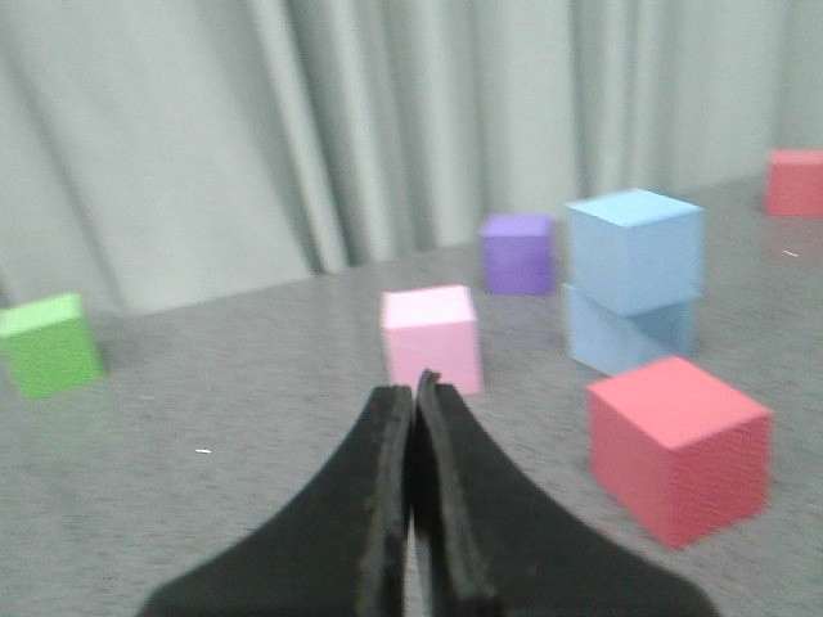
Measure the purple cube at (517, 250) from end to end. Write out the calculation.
Physical size: about 7.7 cm
Opposite edges: (517, 215), (517, 293)
Size in the image = 293 - 215 = 78 px
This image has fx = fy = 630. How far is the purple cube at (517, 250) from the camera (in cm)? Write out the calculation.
Depth = focal length * physical size / size in the image = 630 * 7.7 / 78 = 62.2 cm
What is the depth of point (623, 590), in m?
0.06
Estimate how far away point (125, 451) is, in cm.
44.0
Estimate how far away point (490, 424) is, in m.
0.42
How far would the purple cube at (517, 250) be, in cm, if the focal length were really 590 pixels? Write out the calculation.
Depth = focal length * physical size / size in the image = 590 * 7.7 / 78 = 58.2 cm
